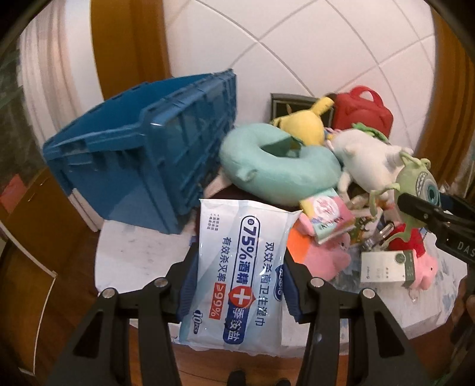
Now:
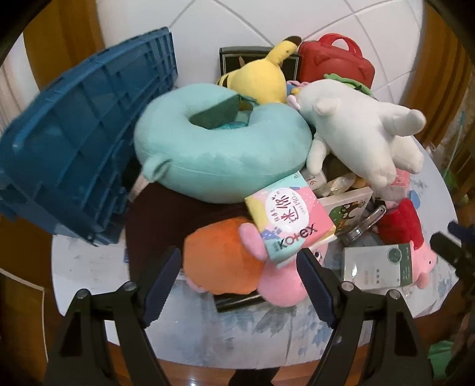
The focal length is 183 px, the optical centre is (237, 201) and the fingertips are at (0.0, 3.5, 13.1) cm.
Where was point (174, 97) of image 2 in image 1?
[249, 130]
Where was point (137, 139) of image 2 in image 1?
[226, 154]
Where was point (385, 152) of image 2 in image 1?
[389, 179]
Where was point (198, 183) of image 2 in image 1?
[272, 187]
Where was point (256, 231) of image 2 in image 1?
[307, 218]
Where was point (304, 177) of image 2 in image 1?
[336, 192]
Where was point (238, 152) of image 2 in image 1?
[297, 171]
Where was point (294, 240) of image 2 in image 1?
[331, 224]
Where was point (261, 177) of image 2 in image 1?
[311, 189]
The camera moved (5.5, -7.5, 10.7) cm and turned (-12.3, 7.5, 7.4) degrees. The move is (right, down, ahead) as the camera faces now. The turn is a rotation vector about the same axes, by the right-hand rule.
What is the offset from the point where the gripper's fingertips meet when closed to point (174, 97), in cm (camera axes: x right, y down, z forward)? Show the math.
Match in image 1: (249, 130)
Lens distortion: too large to triangulate
Depth: about 25.9 cm
Right of the camera: about -10.6 cm
Down from the camera: about -17.4 cm
From the fingertips = (right, down, depth) - fingertips = (-10.6, -17.4, 25.9) - (0.0, 3.5, 13.1) = (-10.6, -20.9, 12.8) cm
Between the fingers? no
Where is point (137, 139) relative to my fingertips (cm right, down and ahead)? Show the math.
Match in image 1: (226, 154)
Lens distortion: too large to triangulate
Depth: about 21.6 cm
Right of the camera: about -13.8 cm
Down from the camera: about -8.6 cm
From the fingertips = (right, down, depth) - fingertips = (-13.8, -8.6, 21.6) - (0.0, 3.5, 13.1) = (-13.8, -12.1, 8.5) cm
Between the fingers? no
